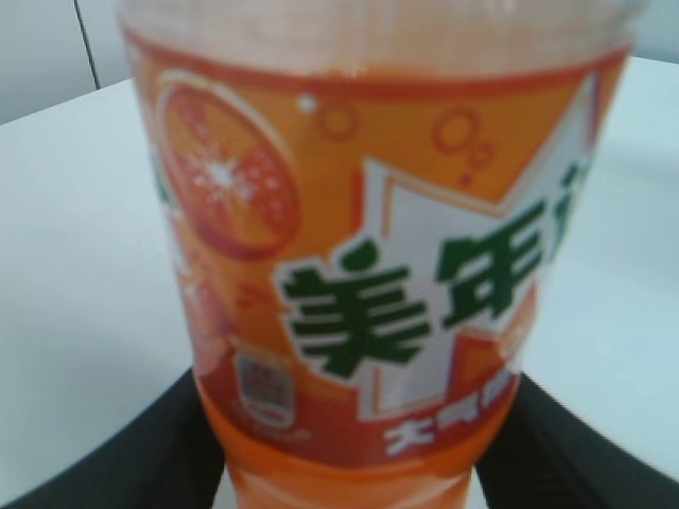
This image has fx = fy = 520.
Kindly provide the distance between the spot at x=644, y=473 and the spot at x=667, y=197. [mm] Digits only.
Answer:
312
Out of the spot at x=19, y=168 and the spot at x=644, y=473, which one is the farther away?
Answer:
spot at x=19, y=168
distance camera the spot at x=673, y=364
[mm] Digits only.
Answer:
223
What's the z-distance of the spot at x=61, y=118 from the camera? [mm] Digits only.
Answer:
418
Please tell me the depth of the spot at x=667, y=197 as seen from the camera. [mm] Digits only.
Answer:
332
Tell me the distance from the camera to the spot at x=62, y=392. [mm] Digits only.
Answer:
207
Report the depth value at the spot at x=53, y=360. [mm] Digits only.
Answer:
220
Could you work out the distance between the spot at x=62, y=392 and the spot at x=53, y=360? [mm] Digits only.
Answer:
20
